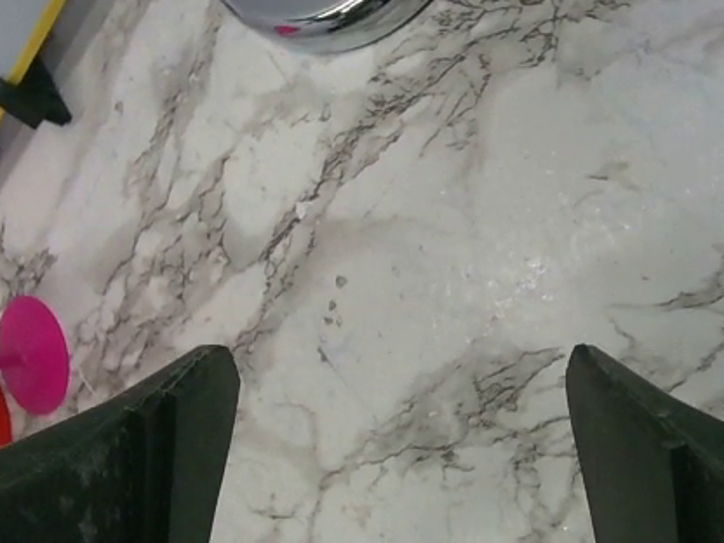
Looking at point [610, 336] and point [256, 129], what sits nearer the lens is point [610, 336].
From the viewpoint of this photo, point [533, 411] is 0.254 meters away.
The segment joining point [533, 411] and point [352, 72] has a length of 0.156 meters.
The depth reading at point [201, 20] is 0.333 meters.
